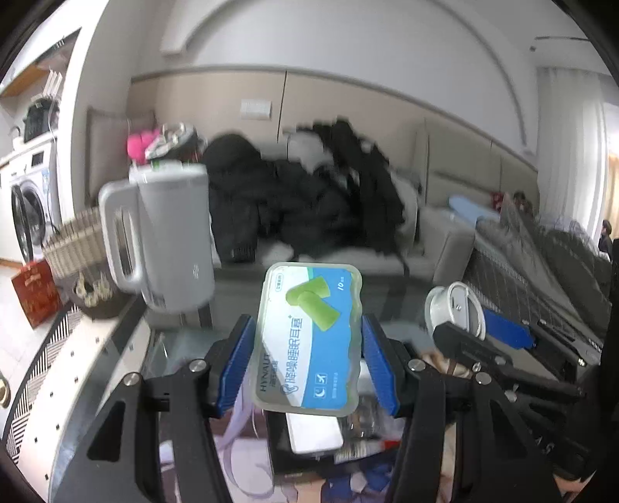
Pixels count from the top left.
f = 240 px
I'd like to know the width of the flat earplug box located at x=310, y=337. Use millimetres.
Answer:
51 millimetres
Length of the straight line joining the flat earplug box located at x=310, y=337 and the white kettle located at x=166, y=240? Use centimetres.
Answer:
28.8 centimetres
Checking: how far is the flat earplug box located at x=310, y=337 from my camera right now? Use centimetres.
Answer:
10.6 centimetres
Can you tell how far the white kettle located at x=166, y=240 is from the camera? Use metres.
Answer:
0.300 metres
